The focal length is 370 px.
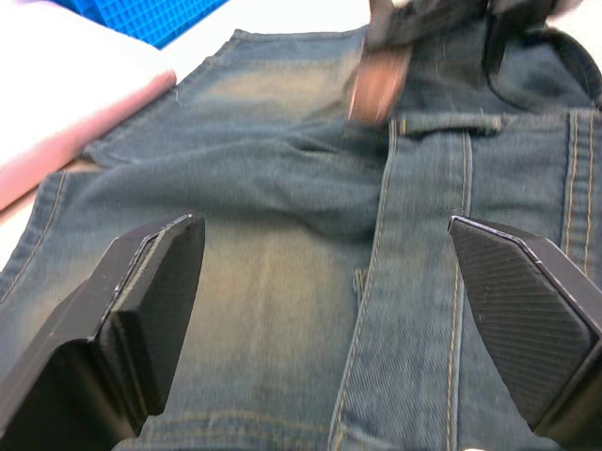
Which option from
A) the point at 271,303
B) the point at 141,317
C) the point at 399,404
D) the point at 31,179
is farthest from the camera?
the point at 31,179

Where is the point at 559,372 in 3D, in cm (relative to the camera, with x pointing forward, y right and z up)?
(6.3, 4.5, -2.5)

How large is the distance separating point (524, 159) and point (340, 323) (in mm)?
129

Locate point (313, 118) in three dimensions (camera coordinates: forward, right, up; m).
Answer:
(0.305, 0.012, 0.087)

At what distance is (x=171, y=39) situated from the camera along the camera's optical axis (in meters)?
0.516

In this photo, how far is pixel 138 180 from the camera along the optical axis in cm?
25.1

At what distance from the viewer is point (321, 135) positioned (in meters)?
0.253

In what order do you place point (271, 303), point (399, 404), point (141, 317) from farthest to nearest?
point (271, 303) > point (399, 404) > point (141, 317)

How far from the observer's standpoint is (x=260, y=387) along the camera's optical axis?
0.190 metres

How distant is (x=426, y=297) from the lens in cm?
17.6

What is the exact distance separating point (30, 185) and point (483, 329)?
36.2cm

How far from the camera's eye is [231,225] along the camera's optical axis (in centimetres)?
23.6

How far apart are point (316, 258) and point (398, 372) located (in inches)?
3.18

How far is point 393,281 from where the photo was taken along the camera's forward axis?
0.607ft

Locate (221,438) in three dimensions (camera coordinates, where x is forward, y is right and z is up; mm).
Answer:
(177, -37, -102)

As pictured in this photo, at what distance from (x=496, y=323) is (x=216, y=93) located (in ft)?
1.126

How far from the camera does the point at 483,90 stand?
10.10 inches

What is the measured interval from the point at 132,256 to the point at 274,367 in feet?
0.476

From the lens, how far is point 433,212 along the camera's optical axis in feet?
0.633

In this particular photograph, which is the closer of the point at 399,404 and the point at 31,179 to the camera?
the point at 399,404

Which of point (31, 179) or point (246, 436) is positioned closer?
point (246, 436)

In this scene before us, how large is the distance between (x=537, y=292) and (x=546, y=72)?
251 millimetres
